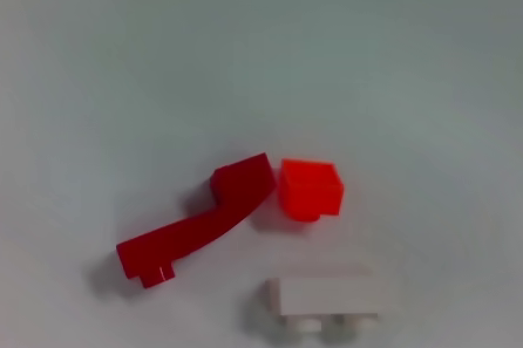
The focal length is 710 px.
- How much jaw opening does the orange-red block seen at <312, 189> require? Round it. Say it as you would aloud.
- two centimetres
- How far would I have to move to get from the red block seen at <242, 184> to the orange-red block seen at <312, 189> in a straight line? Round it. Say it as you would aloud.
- two centimetres
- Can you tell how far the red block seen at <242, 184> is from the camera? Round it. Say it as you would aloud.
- nineteen centimetres
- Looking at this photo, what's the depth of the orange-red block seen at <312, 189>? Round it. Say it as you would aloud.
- nineteen centimetres
